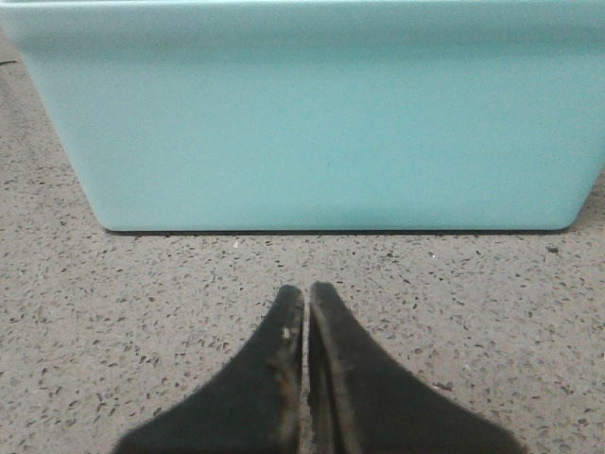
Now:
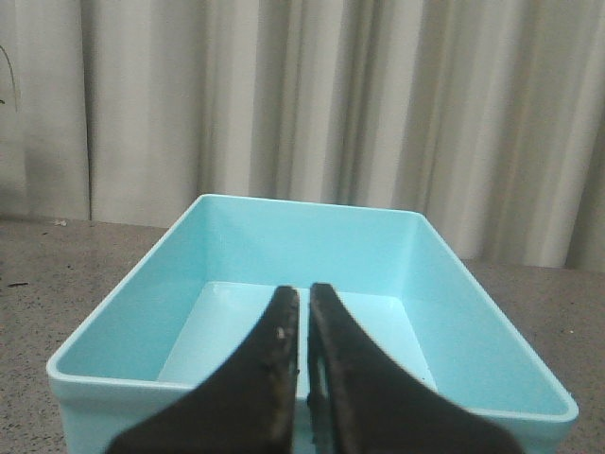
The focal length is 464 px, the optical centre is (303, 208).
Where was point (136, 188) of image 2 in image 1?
out of view
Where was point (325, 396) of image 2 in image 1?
on the gripper
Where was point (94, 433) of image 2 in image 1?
[71, 88]
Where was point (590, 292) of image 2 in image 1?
out of view
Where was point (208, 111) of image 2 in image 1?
out of view
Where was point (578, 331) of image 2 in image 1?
out of view
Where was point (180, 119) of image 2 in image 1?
out of view
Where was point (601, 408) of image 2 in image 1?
out of view
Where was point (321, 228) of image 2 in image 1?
out of view
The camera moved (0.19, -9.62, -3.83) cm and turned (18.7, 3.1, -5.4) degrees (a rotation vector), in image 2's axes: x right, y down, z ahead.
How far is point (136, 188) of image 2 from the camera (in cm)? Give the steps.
Same point in image 1: out of view, so can't triangulate
Estimated depth ≈ 67.7 cm
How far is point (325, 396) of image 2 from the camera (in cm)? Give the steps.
Same point in image 1: it moves with the camera, so can't triangulate
Estimated depth ≈ 8.3 cm
